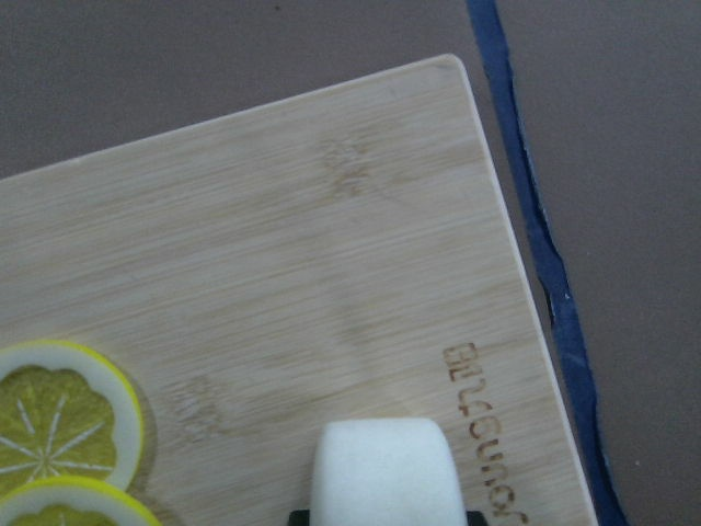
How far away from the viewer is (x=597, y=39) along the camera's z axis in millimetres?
170

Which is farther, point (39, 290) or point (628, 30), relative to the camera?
point (628, 30)

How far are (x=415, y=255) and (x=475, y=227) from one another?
0.065 ft

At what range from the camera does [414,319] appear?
151 millimetres

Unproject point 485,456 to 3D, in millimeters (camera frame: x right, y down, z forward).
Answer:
(39, 56, 149)

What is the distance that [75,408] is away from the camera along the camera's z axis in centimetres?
14.5

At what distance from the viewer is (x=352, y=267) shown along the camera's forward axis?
0.15 metres

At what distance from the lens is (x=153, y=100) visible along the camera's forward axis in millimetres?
164

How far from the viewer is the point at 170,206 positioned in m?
0.15

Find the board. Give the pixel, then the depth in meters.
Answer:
(273, 219), 0.152 meters

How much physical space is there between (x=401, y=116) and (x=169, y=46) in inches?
3.13

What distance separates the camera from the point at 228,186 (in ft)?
0.50

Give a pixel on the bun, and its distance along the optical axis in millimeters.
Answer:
[382,471], 119 millimeters

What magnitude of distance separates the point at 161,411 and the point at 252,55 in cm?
11.4

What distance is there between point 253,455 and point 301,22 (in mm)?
136

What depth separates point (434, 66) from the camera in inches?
6.18

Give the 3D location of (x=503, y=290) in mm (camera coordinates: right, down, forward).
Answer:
(46, 8, 153)

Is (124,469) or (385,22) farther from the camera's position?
(385,22)
